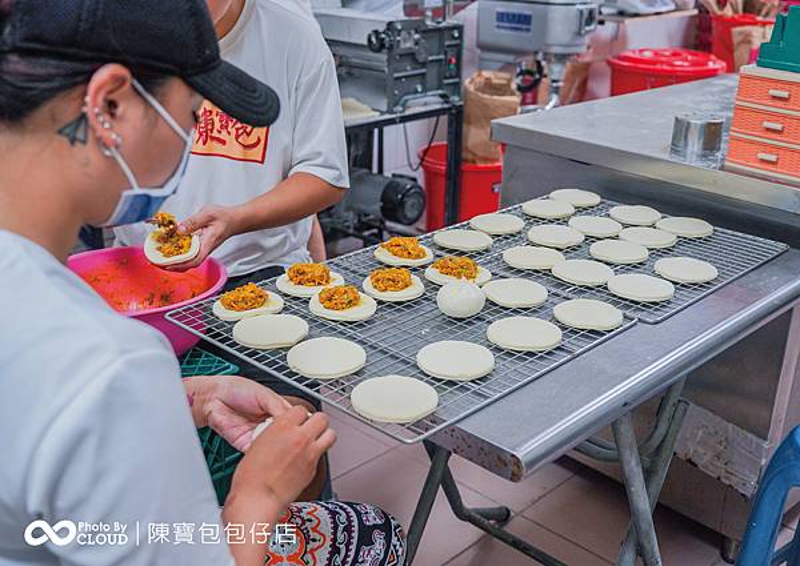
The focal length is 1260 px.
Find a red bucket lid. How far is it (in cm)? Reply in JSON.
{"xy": [670, 61], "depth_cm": 464.9}
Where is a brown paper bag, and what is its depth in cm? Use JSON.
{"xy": [484, 111], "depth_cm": 411.5}
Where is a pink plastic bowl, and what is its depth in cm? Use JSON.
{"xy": [148, 288], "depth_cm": 256.5}
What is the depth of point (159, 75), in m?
1.821
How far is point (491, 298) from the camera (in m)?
2.359
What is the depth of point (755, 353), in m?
2.680
